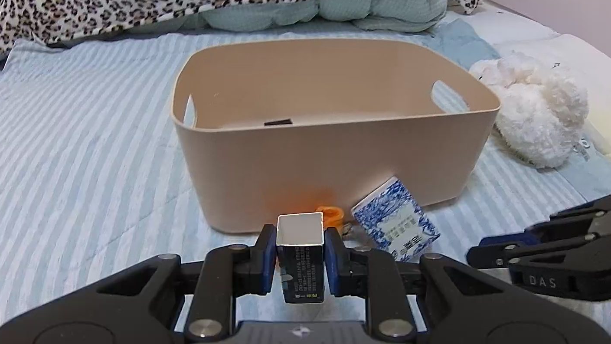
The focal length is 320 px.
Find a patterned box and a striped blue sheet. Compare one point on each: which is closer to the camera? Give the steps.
Patterned box: pixel (396, 224), depth: about 24.4 cm
Striped blue sheet: pixel (62, 155), depth: about 33.0 cm
Comparison: 24.4 < 33.0
Closer: patterned box
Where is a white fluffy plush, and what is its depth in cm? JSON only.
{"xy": [535, 115], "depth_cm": 34.7}
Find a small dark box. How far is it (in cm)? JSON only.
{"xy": [300, 256], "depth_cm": 13.0}
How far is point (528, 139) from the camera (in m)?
0.347
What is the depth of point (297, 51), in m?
0.382
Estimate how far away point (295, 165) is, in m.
0.231
